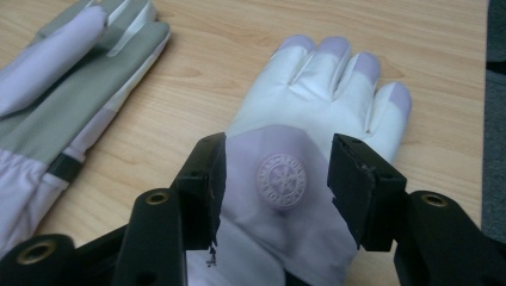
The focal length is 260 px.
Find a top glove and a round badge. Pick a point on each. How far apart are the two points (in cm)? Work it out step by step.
Top glove: at (312, 100), depth: about 16.7 cm
Round badge: at (282, 173), depth: about 13.8 cm
Gap across the image: about 4.9 cm
Depth gap = 16.7 - 13.8 = 2.9 cm
Straight-line distance = sqrt(gap across the image^2 + depth gap^2) = sqrt(4.9^2 + 2.9^2) = 5.7 cm
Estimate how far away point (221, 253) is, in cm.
12.1
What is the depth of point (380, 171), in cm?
7.2
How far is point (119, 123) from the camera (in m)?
0.208
